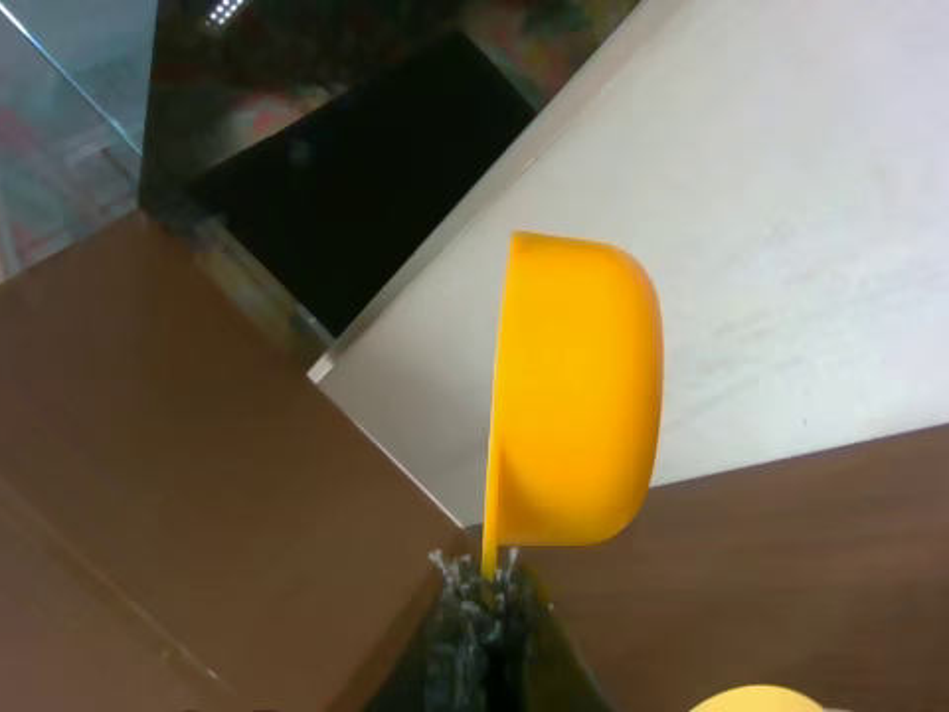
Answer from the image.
How far am I from the yellow scoop seen at (x=578, y=374), measured at the fingertips in cm? -> 3.5 centimetres
